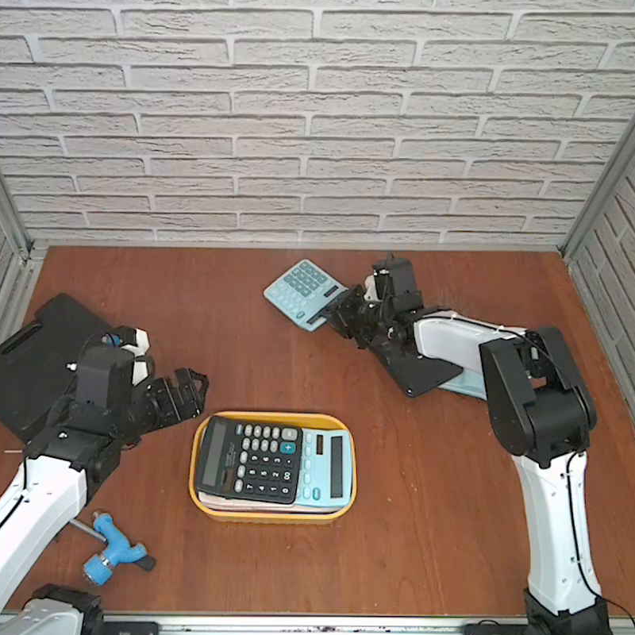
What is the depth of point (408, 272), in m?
0.879
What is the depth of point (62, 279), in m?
1.186
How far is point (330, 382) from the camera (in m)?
1.021
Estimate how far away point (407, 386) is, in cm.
98.7
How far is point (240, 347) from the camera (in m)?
1.074
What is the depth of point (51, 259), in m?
1.219
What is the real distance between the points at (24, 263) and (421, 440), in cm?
89.6
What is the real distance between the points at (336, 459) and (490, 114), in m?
0.668
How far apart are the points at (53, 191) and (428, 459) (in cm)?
87.6
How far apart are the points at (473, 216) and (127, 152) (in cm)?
72.1
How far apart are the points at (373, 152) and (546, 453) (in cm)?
66.6
